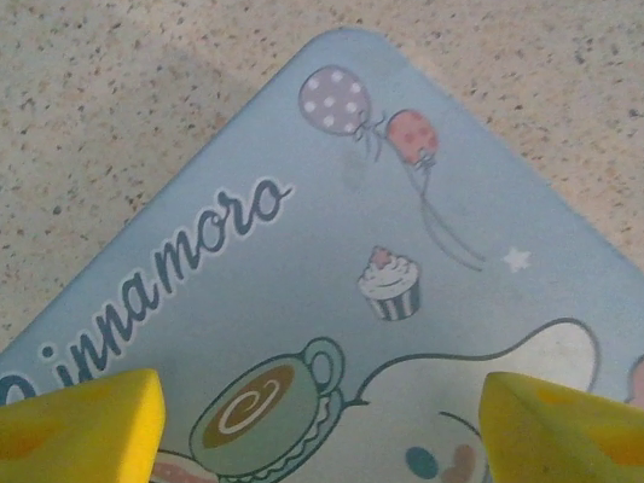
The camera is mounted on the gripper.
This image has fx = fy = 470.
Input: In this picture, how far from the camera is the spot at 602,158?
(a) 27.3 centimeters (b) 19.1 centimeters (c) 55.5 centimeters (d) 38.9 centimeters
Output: b
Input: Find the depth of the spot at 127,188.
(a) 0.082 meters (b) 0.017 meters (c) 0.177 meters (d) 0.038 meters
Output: c
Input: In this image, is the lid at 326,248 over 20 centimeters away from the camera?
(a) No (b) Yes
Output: a
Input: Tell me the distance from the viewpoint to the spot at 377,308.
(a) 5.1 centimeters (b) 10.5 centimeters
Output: b
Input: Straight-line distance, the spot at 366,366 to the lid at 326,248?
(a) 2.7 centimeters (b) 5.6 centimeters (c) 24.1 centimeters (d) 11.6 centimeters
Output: a
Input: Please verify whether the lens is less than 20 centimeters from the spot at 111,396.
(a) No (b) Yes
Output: b
